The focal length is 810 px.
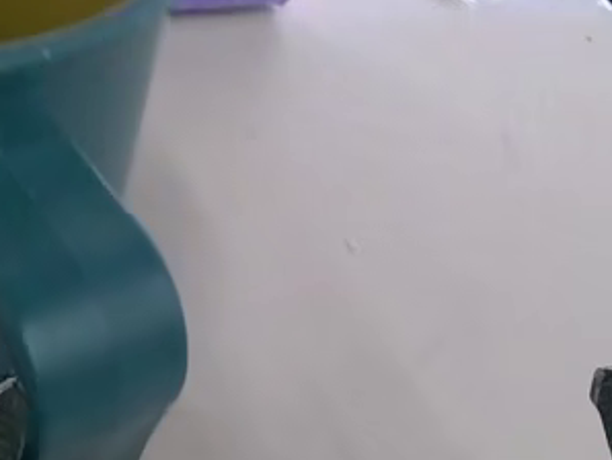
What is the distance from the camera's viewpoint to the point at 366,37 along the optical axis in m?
0.294

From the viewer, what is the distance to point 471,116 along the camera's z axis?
27.8 cm

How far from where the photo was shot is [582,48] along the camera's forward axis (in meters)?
0.355

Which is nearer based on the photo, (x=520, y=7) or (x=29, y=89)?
(x=29, y=89)

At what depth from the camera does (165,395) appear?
0.282 ft

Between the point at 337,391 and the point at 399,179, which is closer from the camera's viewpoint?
the point at 337,391

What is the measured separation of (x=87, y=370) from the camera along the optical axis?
0.077m

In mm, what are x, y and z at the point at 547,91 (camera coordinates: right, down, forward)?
(87, -50, 312)

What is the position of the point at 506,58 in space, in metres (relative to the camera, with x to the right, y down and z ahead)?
(0.075, -0.064, 0.322)

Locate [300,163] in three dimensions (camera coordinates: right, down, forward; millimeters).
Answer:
(-2, -18, 227)

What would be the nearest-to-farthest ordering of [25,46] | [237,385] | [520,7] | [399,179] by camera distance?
1. [25,46]
2. [237,385]
3. [399,179]
4. [520,7]

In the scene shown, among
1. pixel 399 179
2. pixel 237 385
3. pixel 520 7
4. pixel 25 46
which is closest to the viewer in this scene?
pixel 25 46

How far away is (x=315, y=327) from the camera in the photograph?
18.2 cm

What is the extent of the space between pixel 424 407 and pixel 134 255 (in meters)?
0.106

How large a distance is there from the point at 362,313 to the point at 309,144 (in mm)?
64

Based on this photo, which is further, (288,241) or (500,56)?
(500,56)

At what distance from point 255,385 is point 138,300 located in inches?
3.40

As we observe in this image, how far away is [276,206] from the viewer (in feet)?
0.688

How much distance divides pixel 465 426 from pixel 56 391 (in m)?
0.115

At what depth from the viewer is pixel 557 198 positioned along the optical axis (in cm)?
25.7

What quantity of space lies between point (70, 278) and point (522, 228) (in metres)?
0.181

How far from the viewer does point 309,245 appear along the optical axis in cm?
20.2

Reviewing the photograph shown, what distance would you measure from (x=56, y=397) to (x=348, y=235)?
0.139 meters
